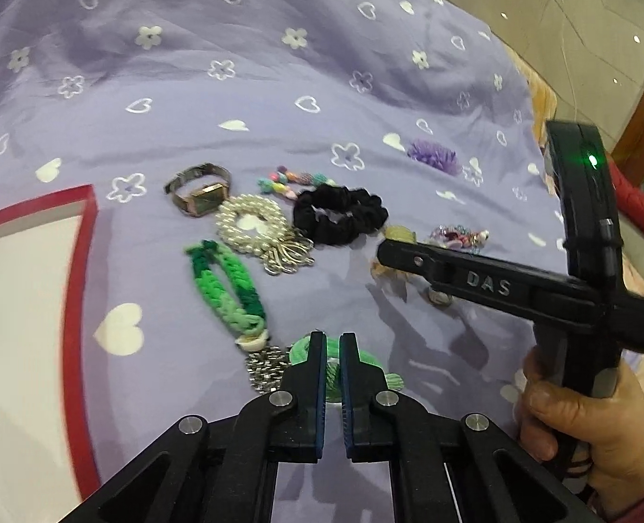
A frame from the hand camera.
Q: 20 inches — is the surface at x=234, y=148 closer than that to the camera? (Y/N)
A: Y
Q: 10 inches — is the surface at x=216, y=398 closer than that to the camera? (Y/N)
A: Y
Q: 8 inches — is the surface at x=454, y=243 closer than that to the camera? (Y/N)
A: N
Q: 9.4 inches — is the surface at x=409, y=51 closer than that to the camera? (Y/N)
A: N
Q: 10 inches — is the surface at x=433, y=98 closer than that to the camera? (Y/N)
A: N
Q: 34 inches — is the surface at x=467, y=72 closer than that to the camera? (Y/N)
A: Y
